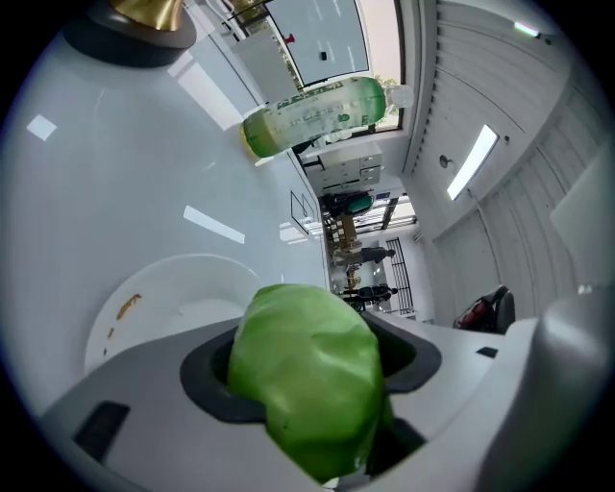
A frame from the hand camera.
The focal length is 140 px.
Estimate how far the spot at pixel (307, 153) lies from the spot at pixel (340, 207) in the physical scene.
~1.65 metres
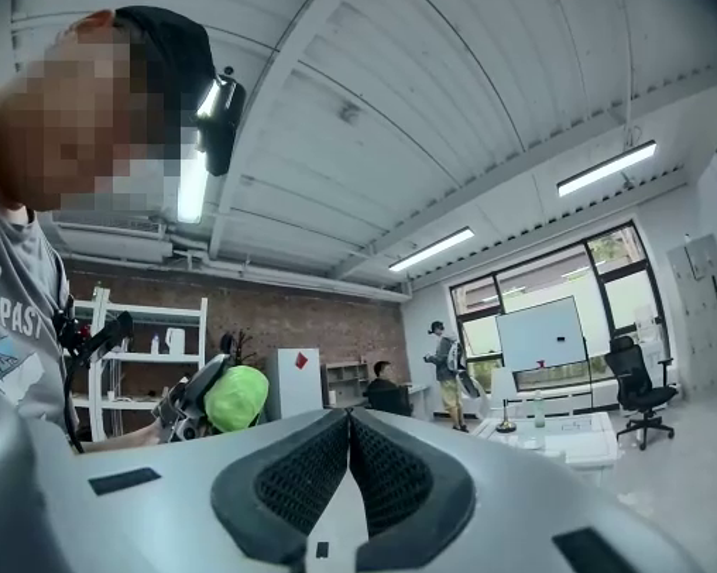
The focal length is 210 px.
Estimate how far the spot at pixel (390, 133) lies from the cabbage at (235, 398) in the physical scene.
~1.82 metres
